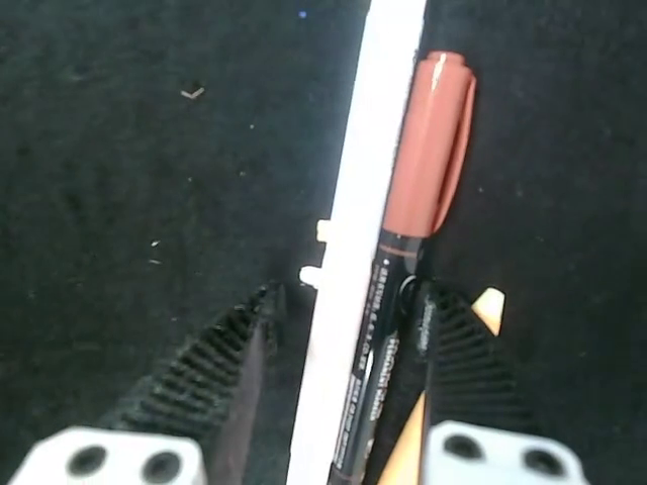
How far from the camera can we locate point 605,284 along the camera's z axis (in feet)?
0.401

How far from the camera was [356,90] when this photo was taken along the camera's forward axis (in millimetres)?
108

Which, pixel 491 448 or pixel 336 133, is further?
pixel 336 133

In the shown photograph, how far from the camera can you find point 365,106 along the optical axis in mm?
106

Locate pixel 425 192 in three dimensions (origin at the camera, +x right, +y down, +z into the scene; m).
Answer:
(0.026, -0.011, 0.110)

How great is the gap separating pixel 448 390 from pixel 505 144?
6.1 cm

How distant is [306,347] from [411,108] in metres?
0.069

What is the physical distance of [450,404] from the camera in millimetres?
87

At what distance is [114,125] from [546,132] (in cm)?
10.5

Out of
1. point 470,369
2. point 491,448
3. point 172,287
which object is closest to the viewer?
point 491,448

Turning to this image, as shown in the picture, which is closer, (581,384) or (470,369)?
(470,369)

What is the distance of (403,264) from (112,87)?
8.2 cm

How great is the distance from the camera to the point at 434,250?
122 millimetres

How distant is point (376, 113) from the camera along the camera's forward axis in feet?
0.348

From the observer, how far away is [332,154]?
0.116 metres

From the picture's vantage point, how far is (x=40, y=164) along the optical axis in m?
0.116

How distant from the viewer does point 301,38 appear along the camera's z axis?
0.349ft

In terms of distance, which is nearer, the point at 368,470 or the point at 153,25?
the point at 153,25

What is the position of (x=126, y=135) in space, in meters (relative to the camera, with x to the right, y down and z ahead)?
(-0.047, -0.025, 0.113)

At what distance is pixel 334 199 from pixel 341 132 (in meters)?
0.017

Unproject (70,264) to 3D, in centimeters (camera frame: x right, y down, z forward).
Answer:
(-6.6, 0.7, 12.3)

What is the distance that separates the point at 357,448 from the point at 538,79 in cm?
10.6

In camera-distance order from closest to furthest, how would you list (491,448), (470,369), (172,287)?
(491,448) < (470,369) < (172,287)
